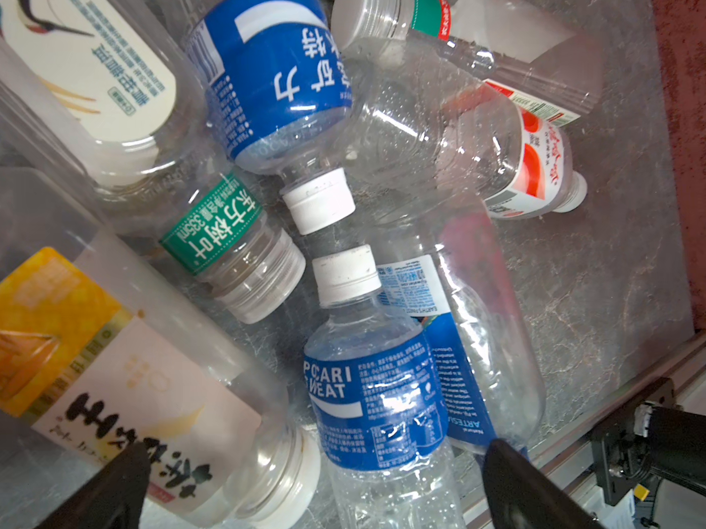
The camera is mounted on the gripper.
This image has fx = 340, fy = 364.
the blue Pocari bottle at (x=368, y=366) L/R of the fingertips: right
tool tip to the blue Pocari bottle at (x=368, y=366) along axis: 4.8 cm
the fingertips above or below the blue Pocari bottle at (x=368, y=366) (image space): below
